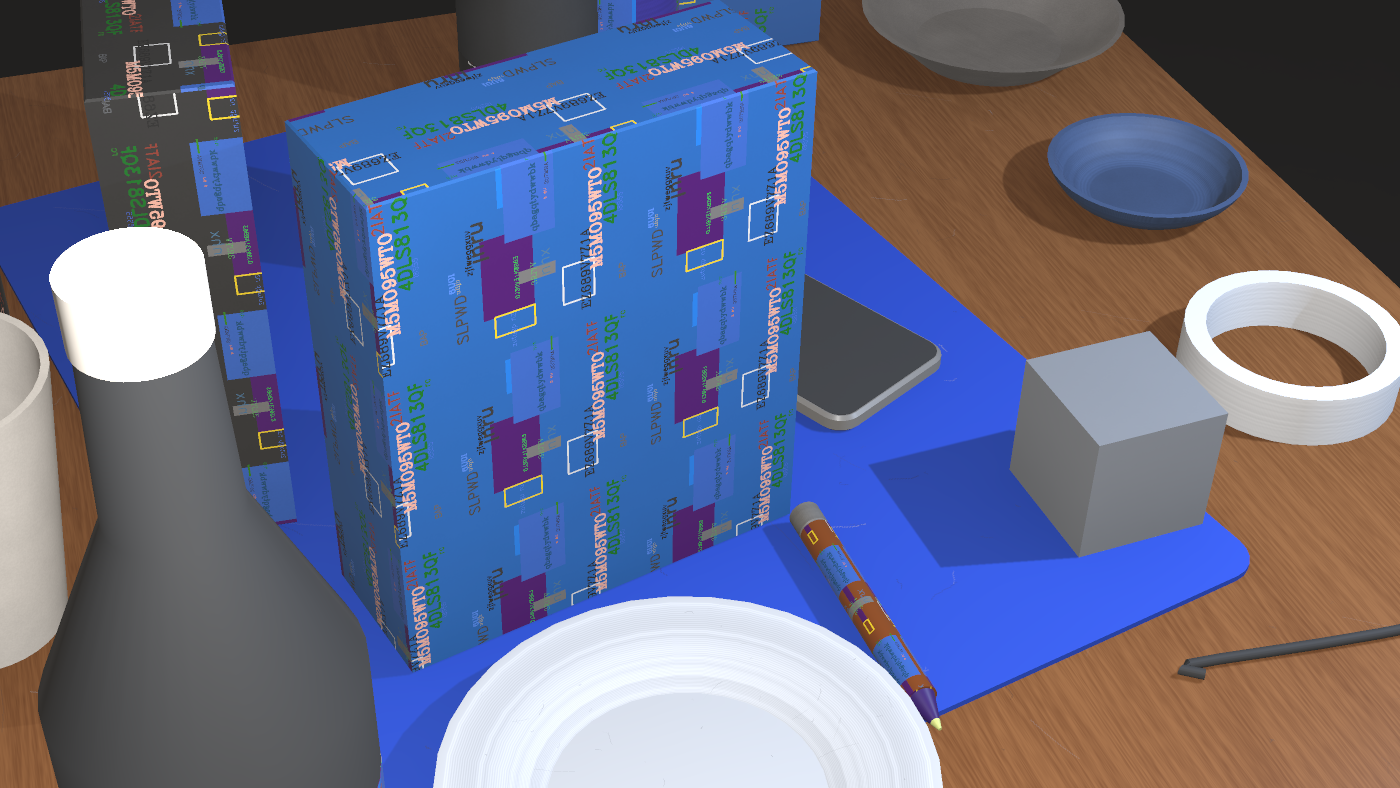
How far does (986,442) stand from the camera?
82.9cm

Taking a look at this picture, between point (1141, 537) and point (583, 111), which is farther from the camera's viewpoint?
point (1141, 537)

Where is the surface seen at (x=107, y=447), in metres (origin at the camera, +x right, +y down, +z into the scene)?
(-0.121, 0.011, 0.408)

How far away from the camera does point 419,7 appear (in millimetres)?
2601

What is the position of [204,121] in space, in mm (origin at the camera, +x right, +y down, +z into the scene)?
(-166, -91, 666)

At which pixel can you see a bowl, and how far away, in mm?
(1147,170), 998 mm

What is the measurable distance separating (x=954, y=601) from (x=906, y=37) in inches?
17.27

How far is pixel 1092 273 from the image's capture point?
932 mm

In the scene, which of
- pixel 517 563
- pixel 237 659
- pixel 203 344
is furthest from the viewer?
pixel 517 563

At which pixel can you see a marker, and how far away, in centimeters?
(865, 609), 73.2 centimeters

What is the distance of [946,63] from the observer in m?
1.04

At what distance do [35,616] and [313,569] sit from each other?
11.68 inches

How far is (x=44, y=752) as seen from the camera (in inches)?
27.17

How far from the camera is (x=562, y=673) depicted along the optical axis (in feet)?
2.31

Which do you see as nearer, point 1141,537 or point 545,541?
point 545,541

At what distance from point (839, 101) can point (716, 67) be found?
15.57 inches

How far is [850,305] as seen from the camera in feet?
2.92

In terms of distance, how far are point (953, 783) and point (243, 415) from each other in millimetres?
293

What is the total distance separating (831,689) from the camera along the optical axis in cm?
70.1
